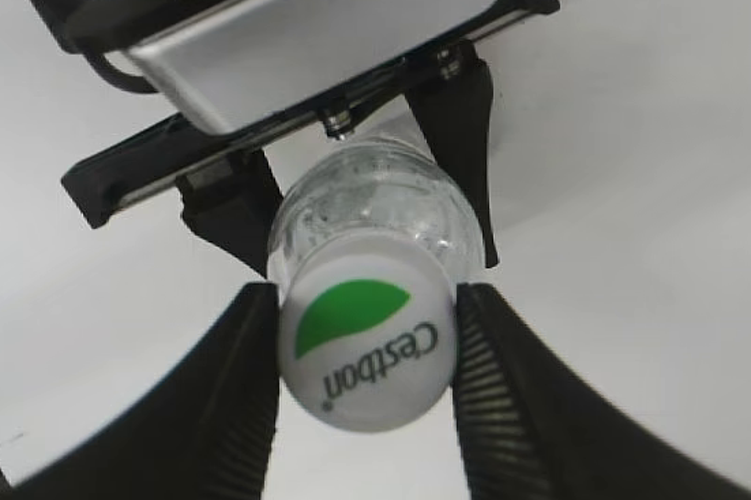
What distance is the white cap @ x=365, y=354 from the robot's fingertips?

1.1 centimeters

